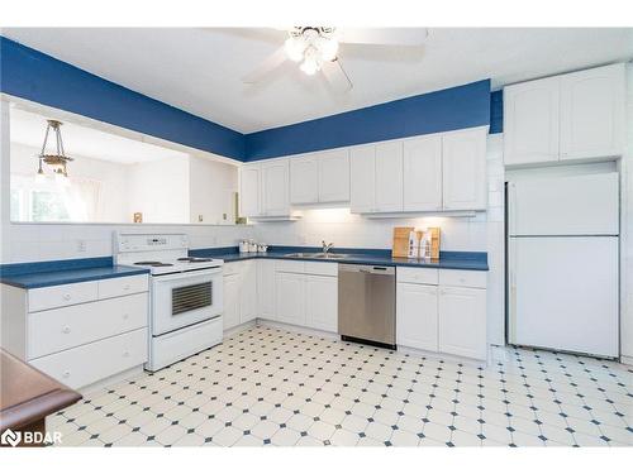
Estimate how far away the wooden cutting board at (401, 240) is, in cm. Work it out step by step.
Edge pixels: (404, 226), (401, 258)
Actual size ≈ 36.3 cm
Size in pixels = sqrt((404 - 401)^2 + (258 - 226)^2) = 32 px
Focal length ≈ 300 px
Distance = focal length * actual size / size in pixels = 300 * 36.3 / 32 = 340.3 cm
